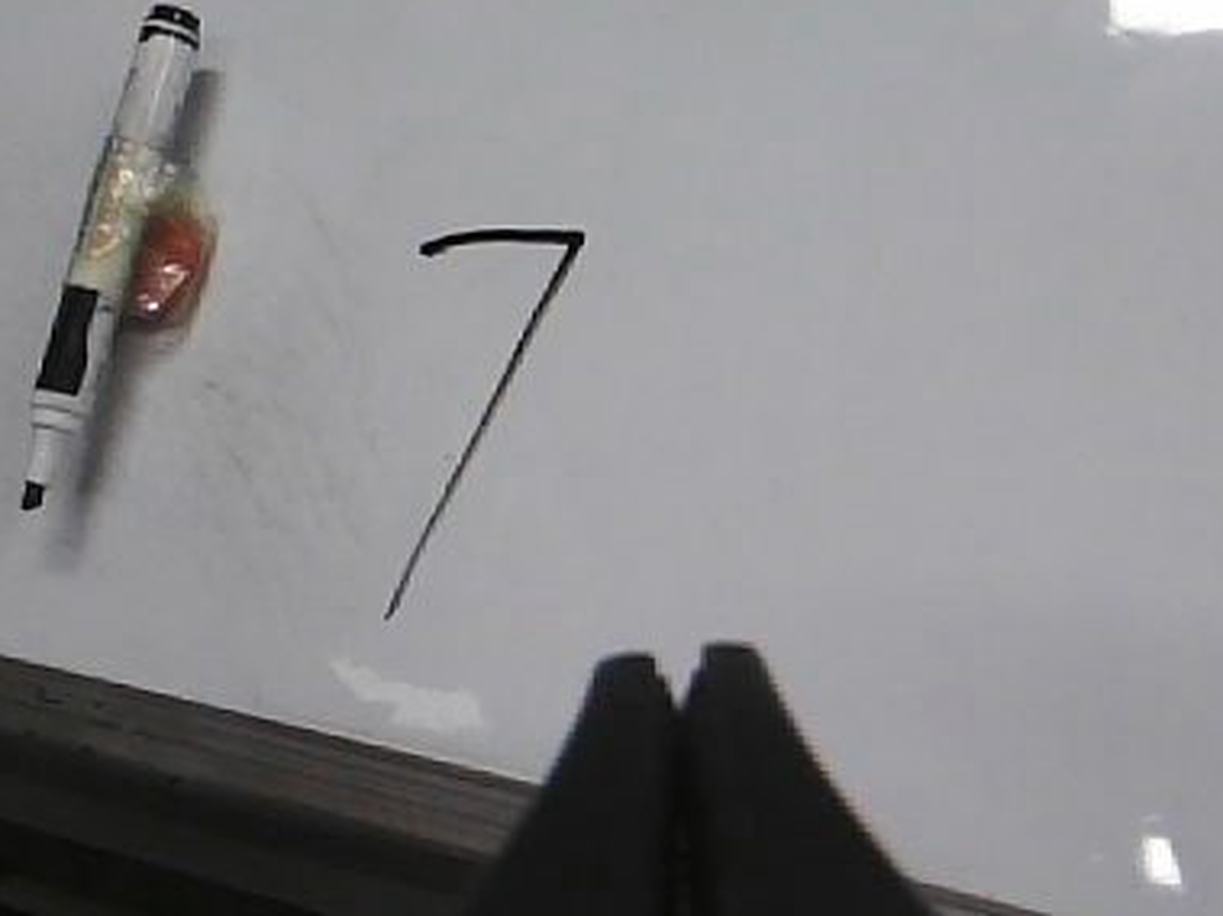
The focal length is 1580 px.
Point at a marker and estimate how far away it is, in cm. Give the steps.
Position in the image: (130, 179)
Edge pixels: (26, 508), (183, 10)
Size in the image = sqrt((183 - 26)^2 + (508 - 10)^2) = 522 px
Real size ≈ 13.6 cm
Distance from the camera = focal length * real size / size in the image = 1580 * 13.6 / 522 = 41.2 cm
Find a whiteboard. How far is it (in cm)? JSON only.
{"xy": [1169, 430], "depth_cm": 31.5}
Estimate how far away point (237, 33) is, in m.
0.445
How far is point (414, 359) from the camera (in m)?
0.392
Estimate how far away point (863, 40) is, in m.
0.367
